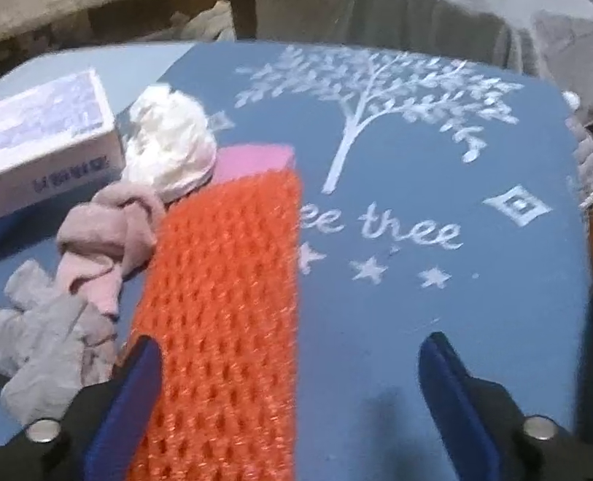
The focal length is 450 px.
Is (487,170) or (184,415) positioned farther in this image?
(487,170)

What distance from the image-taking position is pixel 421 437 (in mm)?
131

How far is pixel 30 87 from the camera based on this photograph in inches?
15.14

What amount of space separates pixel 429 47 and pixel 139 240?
0.830 metres

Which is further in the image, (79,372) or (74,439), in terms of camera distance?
(79,372)

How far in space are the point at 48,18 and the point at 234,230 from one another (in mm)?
579

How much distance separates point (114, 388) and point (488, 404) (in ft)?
0.262

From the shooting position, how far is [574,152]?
0.251m

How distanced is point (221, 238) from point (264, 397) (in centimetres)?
6.1

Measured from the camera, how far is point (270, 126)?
270mm

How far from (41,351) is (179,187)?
4.48 inches

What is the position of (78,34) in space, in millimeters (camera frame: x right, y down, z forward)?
(-1223, -1144, 2105)

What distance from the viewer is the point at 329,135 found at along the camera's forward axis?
0.257m

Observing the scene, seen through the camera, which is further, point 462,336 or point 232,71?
point 232,71

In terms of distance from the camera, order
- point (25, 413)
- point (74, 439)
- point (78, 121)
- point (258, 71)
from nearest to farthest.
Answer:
point (74, 439)
point (25, 413)
point (78, 121)
point (258, 71)

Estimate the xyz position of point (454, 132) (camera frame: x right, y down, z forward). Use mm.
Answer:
(95, -64, 250)

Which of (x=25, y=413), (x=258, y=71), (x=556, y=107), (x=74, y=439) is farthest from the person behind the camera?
(x=258, y=71)

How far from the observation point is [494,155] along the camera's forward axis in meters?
0.231

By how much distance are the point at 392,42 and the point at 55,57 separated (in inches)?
30.79

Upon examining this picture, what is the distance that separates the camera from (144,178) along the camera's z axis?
20.4 cm

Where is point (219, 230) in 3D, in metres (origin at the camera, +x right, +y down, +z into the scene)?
(-0.028, -0.003, 0.162)

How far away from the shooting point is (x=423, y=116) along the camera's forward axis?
0.871 ft

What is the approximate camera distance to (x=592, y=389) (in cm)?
12.5
